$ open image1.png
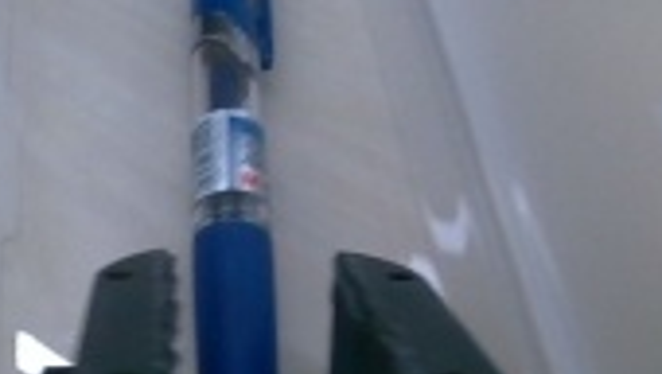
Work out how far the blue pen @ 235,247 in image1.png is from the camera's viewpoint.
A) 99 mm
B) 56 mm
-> A
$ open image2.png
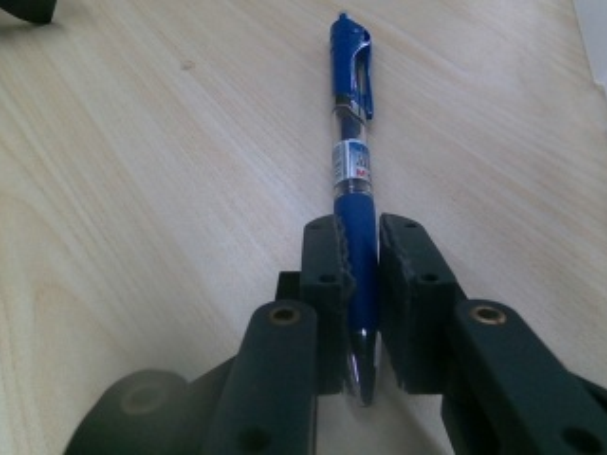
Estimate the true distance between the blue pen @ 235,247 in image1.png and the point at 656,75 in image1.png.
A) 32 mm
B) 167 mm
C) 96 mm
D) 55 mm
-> C
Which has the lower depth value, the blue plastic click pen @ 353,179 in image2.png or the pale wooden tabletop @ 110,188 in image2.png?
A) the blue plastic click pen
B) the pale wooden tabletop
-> A
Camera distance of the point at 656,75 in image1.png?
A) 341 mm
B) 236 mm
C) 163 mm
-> C
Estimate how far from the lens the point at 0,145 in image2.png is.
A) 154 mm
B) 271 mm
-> A
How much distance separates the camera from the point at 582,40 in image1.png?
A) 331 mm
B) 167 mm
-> B
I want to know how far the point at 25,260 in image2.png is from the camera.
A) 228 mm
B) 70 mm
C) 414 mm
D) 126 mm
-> D
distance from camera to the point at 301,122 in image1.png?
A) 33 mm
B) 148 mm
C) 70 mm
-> B
